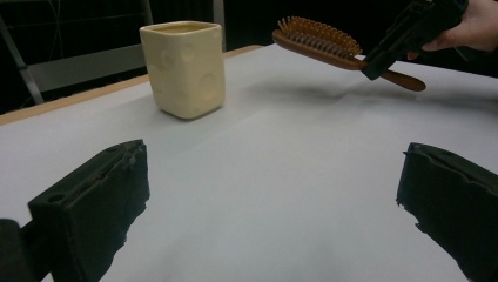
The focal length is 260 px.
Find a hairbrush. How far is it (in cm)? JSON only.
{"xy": [308, 38], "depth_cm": 34.9}
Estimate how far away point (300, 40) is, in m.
0.35
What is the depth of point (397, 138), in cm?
30.4
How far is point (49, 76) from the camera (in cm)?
142.7
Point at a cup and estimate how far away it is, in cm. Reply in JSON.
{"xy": [182, 44], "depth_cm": 28.3}
